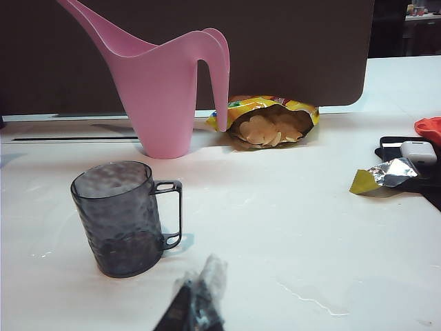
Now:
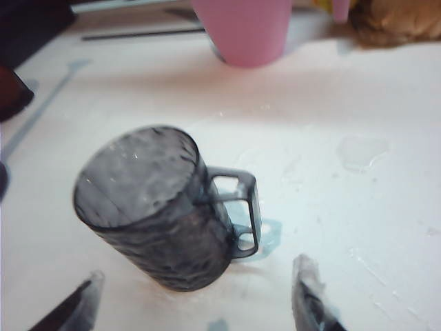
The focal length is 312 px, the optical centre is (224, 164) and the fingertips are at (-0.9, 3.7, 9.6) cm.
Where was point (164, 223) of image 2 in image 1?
[123, 199]
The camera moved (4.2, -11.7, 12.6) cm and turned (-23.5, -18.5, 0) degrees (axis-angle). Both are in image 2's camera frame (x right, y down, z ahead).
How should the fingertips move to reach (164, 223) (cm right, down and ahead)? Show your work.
In image 1: (123, 199)
Lens distortion: small
With the camera's turn undone = (123, 199) rotated by (23.5, 18.5, 0) degrees = (227, 68)
Shift in y = 68 - 223 = -155 px
Pixels from centre = 68 - 164 = -96 px
Depth = (focal length * move down - pixels from centre * move ahead) / shift = (312 * (-11.7) - (-96) * 12.6) / (-155) = (-3650.4 - (-1209.6)) / (-155) = -2440.8 / (-155) = 15.7 cm
Right of the camera = (x - centre x) * depth / focal length = (164 - 224) * 15.7 / 312 = -3.0 cm
Down from the camera = (y - centre y) * depth / focal length = (223 - 164) * 15.7 / 312 = 3.0 cm
Offset = (right, down, depth) - fingertips = (-3.0, 3.0, 15.7) - (-0.9, 3.7, 9.6) = (-2.1, -0.7, 6.1) cm
Would closing now pinch that exact spot? no
